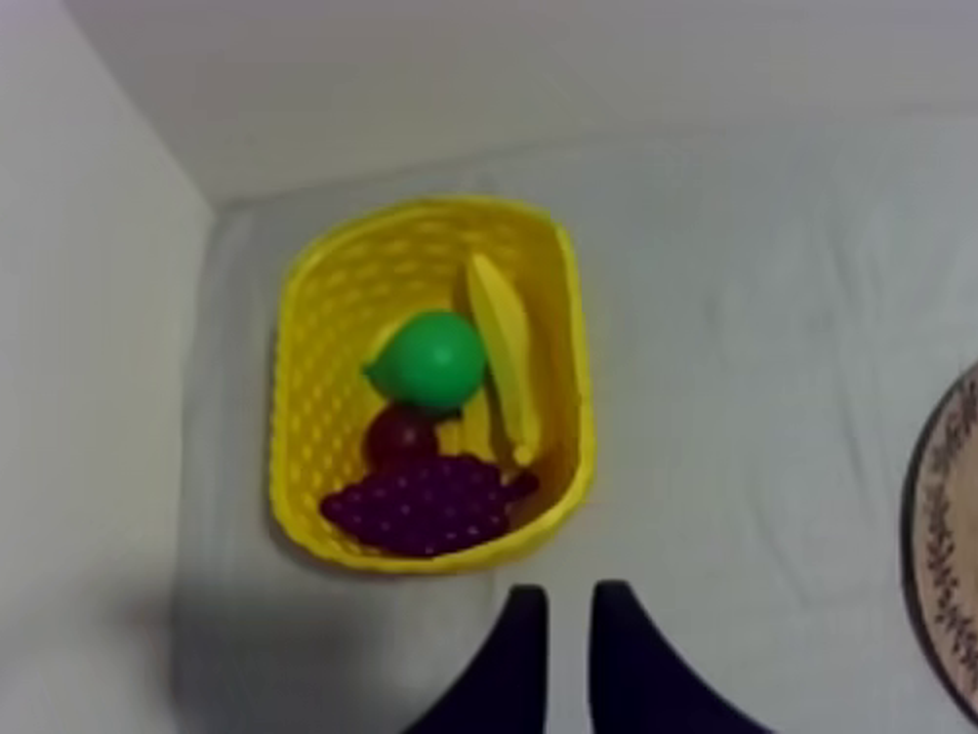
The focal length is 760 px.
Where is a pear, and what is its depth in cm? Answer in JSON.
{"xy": [428, 362], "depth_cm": 48.9}
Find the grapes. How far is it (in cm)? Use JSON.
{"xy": [428, 506], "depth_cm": 45.0}
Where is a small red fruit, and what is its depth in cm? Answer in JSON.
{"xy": [405, 434], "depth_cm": 49.2}
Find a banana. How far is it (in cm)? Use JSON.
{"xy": [506, 362], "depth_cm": 50.0}
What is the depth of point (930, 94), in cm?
56.5
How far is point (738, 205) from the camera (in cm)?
58.0
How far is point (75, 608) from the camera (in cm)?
40.2
